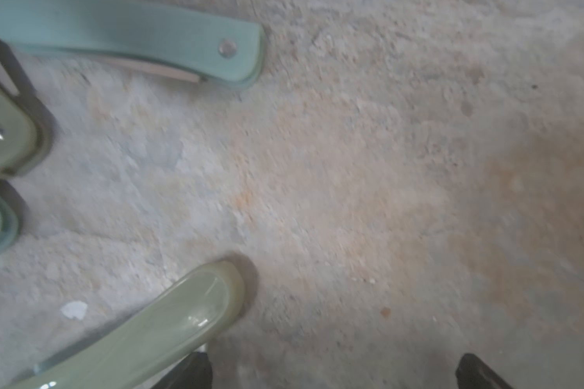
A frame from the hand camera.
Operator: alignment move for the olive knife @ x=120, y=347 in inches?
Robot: Left 3.1 inches and up 0.1 inches
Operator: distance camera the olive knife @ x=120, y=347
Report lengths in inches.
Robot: 3.9 inches
